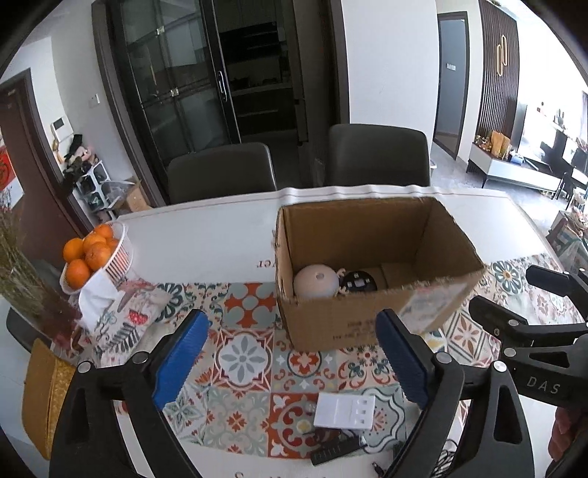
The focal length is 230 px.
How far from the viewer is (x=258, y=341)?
32.7 cm

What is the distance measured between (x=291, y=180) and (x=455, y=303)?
1.94 meters

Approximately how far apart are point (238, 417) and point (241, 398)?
30 mm

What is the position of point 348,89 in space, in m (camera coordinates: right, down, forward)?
(0.320, -0.904, 1.013)

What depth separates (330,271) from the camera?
351 millimetres

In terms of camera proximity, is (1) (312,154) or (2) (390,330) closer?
(2) (390,330)

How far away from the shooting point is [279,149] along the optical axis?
2562mm

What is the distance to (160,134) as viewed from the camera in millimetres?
1298

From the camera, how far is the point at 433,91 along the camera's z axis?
0.93 meters

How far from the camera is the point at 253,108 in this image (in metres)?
2.70

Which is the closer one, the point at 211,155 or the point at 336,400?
the point at 336,400

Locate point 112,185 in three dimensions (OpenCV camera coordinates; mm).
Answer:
(-1398, -503, 1306)

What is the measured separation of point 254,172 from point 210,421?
0.61m

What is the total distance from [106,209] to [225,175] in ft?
4.79

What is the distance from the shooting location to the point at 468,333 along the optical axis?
273 millimetres

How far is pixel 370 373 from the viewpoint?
0.887 feet

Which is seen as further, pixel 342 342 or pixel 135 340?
pixel 135 340
